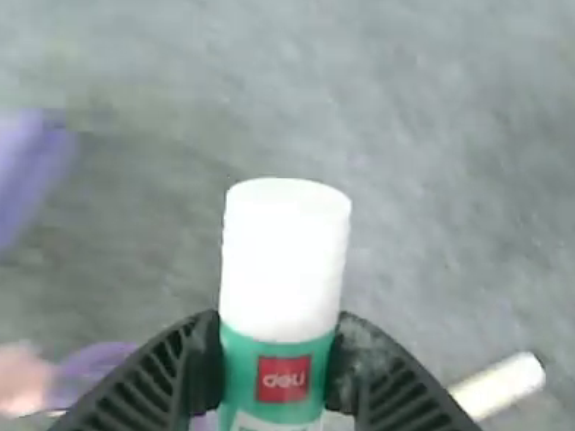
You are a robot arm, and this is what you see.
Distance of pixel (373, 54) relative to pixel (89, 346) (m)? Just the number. 0.18
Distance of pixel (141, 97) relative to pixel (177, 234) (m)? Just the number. 0.07
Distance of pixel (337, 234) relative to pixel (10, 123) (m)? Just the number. 0.26
